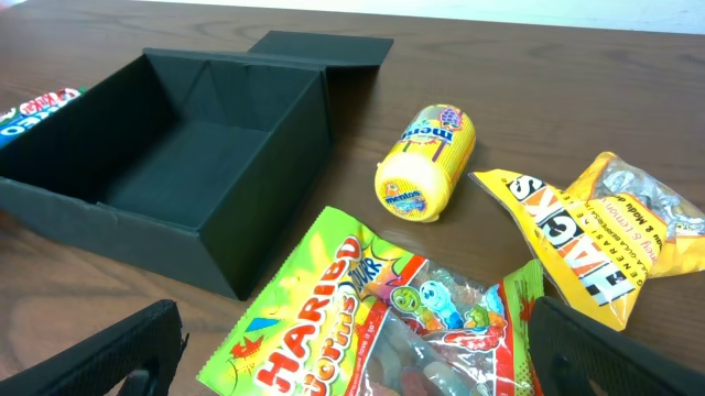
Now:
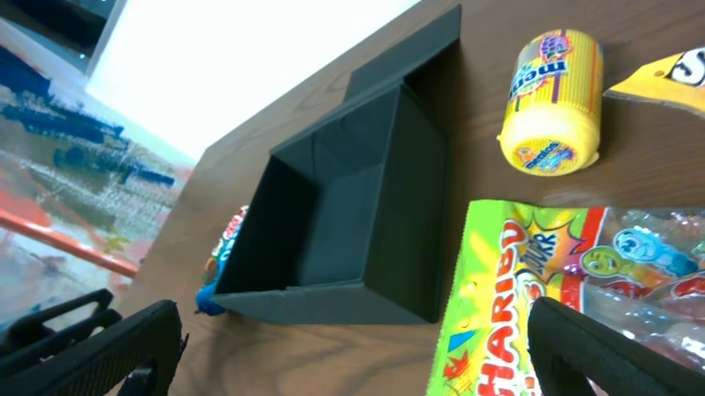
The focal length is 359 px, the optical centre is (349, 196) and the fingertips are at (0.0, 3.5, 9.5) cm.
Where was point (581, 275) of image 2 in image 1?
[387, 304]
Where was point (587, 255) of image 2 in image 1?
[398, 290]
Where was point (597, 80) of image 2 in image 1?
[464, 162]
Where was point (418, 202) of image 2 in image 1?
[283, 184]
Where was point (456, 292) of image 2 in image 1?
[278, 279]
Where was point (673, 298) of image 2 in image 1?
[441, 343]
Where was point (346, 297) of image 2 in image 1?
[169, 241]
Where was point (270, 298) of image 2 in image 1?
[65, 206]
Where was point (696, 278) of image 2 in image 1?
[461, 333]
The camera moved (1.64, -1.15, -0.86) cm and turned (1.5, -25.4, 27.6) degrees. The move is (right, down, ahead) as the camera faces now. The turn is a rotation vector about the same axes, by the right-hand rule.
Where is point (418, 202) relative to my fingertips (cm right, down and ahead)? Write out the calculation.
Same point in image 1: (283, 184)
Lens distortion: small
With the camera's turn undone = (283, 184) rotated by (-1.5, 25.4, -27.6) degrees = (443, 187)
Shift in x = 443 - 418 = 25 px
Pixels from centre = 443 - 349 = 94 px
Depth = (focal length * move right - pixels from centre * move ahead) / shift = (359 * 1.64 - 94 * (-0.86)) / 25 = (588.76 - (-80.84)) / 25 = 669.6 / 25 = 26.8 cm
Right of the camera = (x - centre x) * depth / focal length = (418 - 349) * 26.8 / 359 = 5.2 cm
Down from the camera = (y - centre y) * depth / focal length = (202 - 196) * 26.8 / 359 = 0.4 cm
Offset = (right, down, depth) - fingertips = (5.2, 0.4, 26.8) - (0.0, 3.5, 9.5) = (5.2, -3.1, 17.3) cm
Between the fingers? no
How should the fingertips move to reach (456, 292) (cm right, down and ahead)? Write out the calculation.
Same point in image 1: (278, 279)
Lens distortion: small
With the camera's turn undone = (278, 279) rotated by (-1.5, 25.4, -27.6) degrees = (486, 277)
Shift in x = 486 - 456 = 30 px
Pixels from centre = 486 - 349 = 137 px
Depth = (focal length * move right - pixels from centre * move ahead) / shift = (359 * 1.64 - 137 * (-0.86)) / 30 = (588.76 - (-117.82)) / 30 = 706.58 / 30 = 23.6 cm
Right of the camera = (x - centre x) * depth / focal length = (456 - 349) * 23.6 / 359 = 7.0 cm
Down from the camera = (y - centre y) * depth / focal length = (292 - 196) * 23.6 / 359 = 6.3 cm
Offset = (right, down, depth) - fingertips = (7.0, 6.3, 23.6) - (0.0, 3.5, 9.5) = (7.0, 2.8, 14.1) cm
Between the fingers? no
